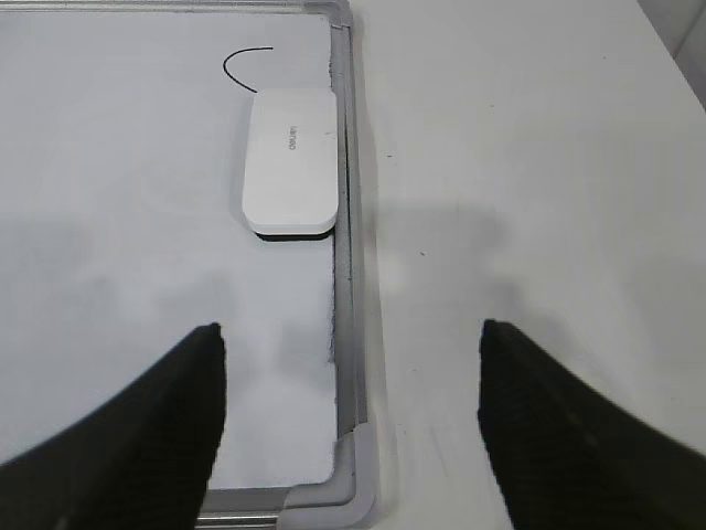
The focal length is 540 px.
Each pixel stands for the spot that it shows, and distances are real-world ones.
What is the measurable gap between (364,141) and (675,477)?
379mm

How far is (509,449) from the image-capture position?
0.10 meters

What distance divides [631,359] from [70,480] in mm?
337

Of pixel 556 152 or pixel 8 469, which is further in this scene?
pixel 556 152

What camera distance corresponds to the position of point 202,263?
0.35 m

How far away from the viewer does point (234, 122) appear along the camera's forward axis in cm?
42.1

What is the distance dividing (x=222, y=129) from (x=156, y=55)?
0.11 m

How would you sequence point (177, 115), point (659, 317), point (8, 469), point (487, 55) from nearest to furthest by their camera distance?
1. point (8, 469)
2. point (659, 317)
3. point (177, 115)
4. point (487, 55)

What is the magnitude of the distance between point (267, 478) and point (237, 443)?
0.03m

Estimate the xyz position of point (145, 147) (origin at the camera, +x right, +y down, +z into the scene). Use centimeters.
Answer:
(-15.6, -7.2, 40.3)

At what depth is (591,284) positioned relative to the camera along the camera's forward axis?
14.23 inches

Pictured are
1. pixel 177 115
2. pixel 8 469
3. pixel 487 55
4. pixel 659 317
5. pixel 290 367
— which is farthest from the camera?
pixel 487 55

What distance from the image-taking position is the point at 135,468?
0.08m

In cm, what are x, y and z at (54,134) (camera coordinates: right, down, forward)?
(-22.5, -8.3, 40.8)

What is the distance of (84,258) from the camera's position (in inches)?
13.62

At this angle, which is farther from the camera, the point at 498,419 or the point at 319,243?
the point at 319,243

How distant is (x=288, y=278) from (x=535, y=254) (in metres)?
0.17

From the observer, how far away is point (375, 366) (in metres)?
0.32

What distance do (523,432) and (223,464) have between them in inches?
8.64

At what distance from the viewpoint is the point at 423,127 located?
0.44 meters

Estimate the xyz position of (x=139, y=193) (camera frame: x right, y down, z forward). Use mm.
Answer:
(-150, -35, 378)

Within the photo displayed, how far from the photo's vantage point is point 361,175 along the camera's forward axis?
40.9 cm
